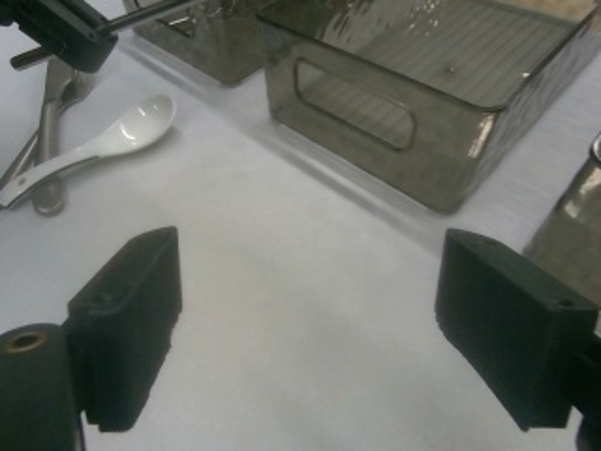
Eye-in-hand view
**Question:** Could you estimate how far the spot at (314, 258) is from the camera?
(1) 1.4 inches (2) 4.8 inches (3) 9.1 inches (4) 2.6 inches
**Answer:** (3) 9.1 inches

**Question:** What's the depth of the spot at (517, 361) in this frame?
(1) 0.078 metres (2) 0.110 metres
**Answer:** (1) 0.078 metres

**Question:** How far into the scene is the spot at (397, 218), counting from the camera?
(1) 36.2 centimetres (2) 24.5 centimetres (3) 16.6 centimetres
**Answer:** (2) 24.5 centimetres

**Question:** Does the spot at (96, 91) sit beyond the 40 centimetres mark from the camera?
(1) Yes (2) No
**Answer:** (2) No

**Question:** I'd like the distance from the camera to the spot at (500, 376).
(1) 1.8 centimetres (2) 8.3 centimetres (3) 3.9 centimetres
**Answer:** (2) 8.3 centimetres

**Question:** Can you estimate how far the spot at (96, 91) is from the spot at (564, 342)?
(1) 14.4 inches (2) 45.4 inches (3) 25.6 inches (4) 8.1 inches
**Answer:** (1) 14.4 inches

